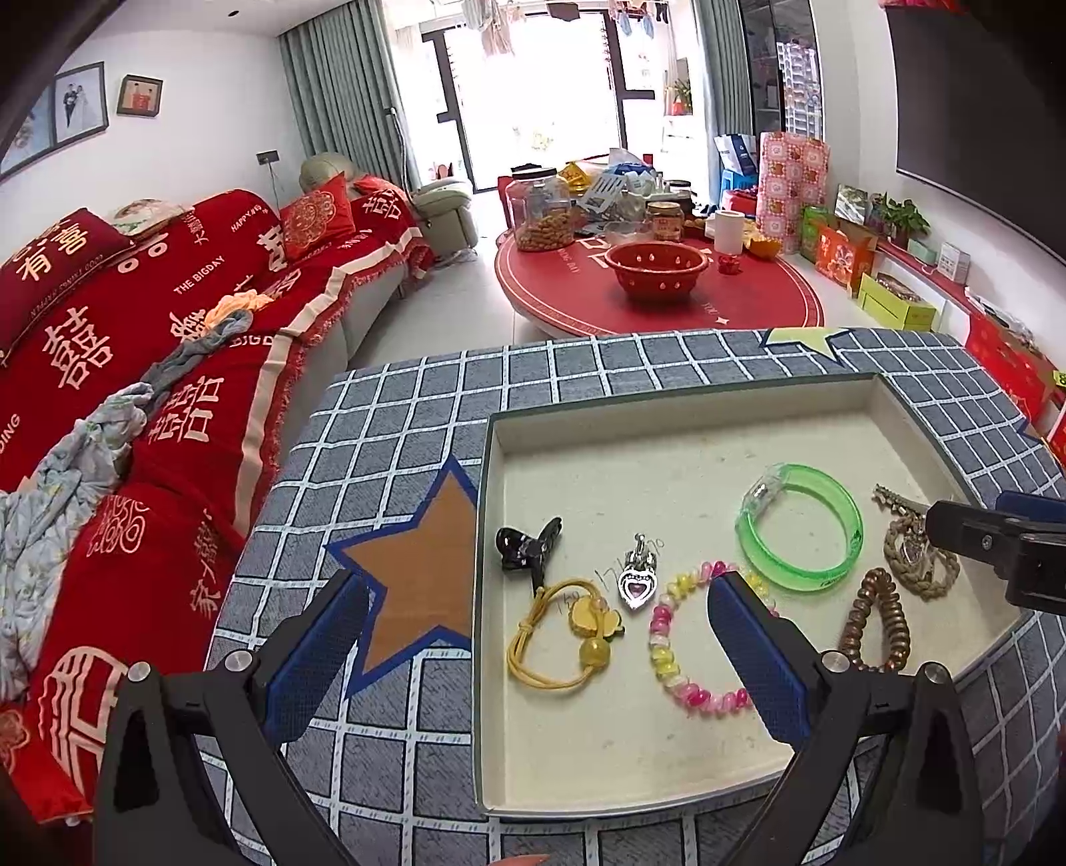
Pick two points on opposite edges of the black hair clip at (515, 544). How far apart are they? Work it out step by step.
Physical size ≈ 2.7 cm
Edges: (496, 538), (549, 556)
Size in pixels = √((549 - 496)² + (556 - 538)²) = 56 px
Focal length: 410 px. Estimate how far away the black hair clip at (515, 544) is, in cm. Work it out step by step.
Depth = focal length · physical size / size in pixels = 410 · 2.7 / 56 = 19.8 cm
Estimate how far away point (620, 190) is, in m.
0.932
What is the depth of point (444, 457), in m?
0.276
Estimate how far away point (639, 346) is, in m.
0.343
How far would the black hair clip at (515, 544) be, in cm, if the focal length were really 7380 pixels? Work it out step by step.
Depth = focal length · physical size / size in pixels = 7380 · 2.7 / 56 = 355.8 cm
